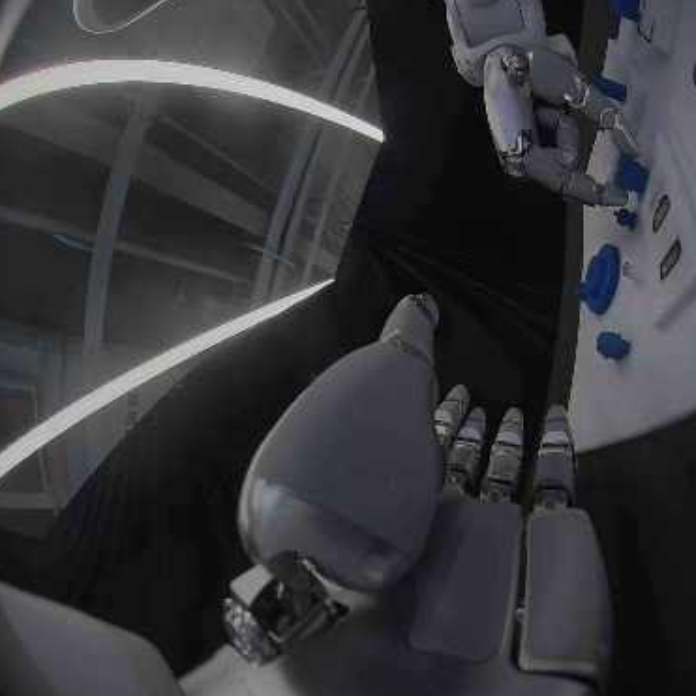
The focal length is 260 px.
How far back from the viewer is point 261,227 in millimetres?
2266

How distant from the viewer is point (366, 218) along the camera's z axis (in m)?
1.50

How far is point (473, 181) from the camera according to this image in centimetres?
106.2

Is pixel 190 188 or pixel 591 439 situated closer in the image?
pixel 591 439

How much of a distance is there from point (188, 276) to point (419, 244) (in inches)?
80.01

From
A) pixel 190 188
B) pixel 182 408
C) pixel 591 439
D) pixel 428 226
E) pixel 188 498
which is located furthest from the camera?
pixel 190 188

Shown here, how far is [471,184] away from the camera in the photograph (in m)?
1.07

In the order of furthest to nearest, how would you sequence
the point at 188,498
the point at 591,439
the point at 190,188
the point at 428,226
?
1. the point at 190,188
2. the point at 428,226
3. the point at 188,498
4. the point at 591,439

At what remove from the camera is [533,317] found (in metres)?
0.85

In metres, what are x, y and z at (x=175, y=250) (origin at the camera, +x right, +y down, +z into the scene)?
(-1.444, -0.606, 1.827)

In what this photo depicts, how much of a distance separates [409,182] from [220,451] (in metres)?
1.40

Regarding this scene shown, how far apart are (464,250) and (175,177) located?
199.6 centimetres

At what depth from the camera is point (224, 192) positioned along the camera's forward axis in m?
1.87

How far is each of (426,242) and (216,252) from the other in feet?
6.09

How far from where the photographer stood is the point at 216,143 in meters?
1.81

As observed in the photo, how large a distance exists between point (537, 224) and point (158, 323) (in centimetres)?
284.5

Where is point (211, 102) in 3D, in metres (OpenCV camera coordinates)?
(-1.226, -1.601, 1.628)

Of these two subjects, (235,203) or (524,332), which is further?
(235,203)

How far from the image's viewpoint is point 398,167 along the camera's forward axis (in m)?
1.40

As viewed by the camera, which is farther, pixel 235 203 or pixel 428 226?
pixel 235 203

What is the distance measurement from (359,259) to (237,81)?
1102 mm

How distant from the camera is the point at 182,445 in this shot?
70.3cm

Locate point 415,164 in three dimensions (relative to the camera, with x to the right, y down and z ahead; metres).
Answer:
(0.376, -0.865, 1.315)
